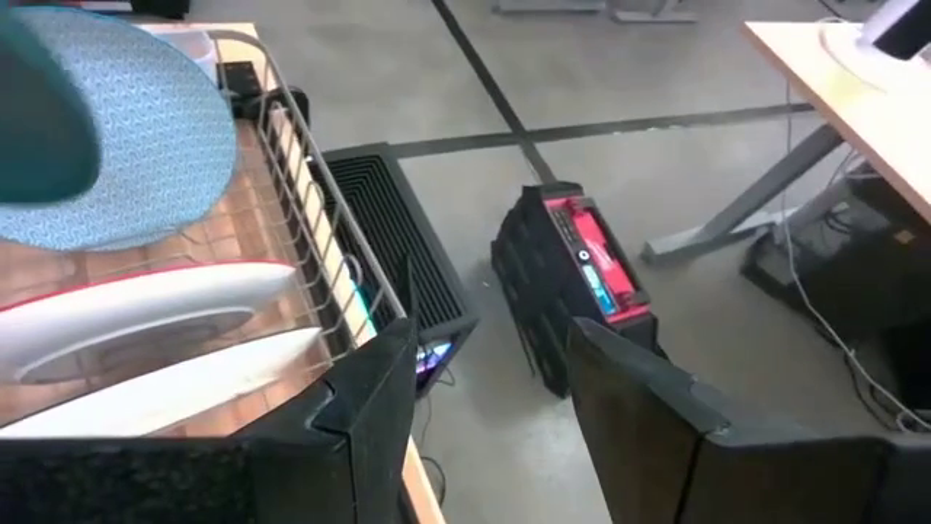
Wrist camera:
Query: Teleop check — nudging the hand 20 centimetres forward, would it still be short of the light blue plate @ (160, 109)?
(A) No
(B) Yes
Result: B
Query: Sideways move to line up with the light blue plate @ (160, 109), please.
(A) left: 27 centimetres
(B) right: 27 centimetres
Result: A
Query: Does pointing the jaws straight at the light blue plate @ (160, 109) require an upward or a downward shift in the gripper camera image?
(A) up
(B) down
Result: A
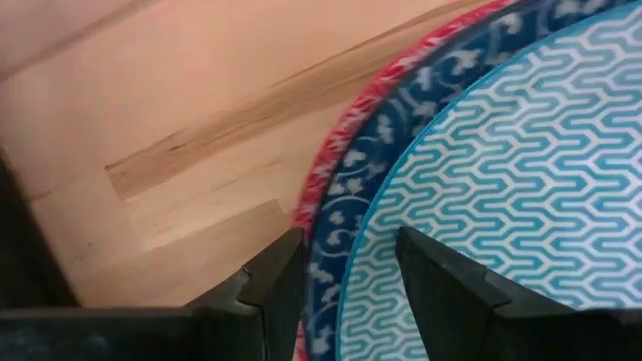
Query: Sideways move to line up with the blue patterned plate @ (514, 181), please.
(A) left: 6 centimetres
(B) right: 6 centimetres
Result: B
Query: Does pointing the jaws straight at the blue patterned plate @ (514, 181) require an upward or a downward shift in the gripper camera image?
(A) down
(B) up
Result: B
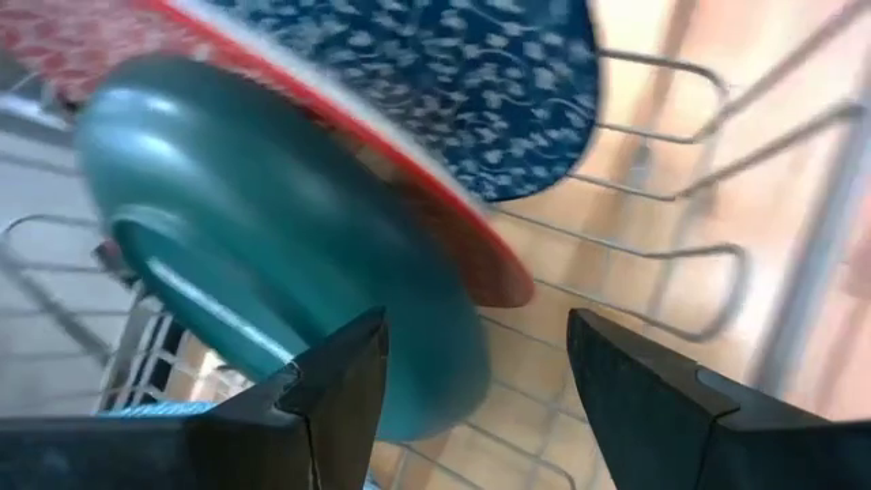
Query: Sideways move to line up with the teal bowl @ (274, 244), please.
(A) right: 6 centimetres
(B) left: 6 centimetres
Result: B
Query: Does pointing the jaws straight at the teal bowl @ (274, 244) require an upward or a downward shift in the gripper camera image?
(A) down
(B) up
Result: B
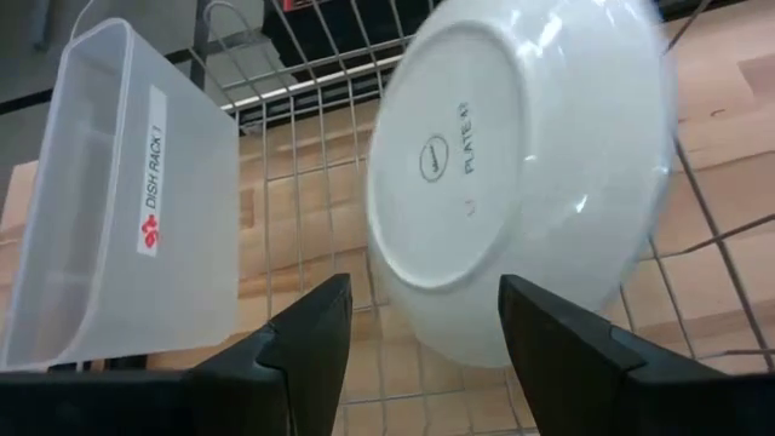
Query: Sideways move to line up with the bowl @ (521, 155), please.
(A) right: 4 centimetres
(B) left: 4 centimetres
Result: A
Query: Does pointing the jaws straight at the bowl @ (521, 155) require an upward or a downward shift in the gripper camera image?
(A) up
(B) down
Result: A
